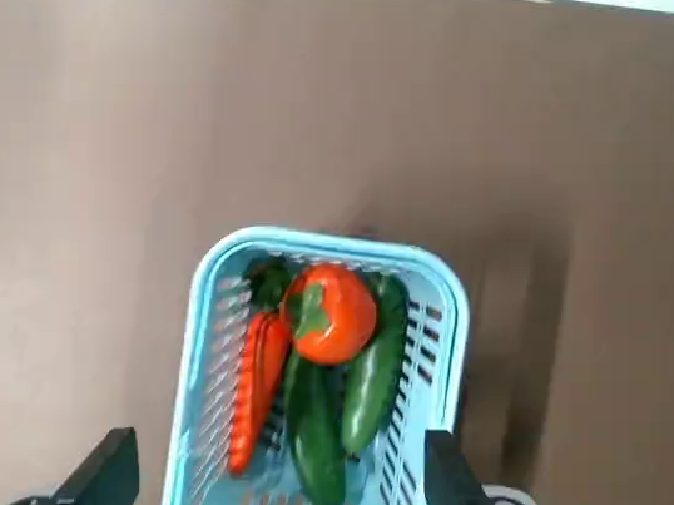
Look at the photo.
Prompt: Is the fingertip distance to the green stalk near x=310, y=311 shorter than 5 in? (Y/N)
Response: N.

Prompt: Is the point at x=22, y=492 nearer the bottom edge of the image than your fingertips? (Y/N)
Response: Y.

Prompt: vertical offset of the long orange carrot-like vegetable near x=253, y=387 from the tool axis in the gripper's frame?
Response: 3.9 in down.

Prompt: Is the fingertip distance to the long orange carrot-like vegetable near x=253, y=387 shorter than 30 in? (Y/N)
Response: Y.

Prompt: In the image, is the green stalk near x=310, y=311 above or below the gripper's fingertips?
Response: Above.

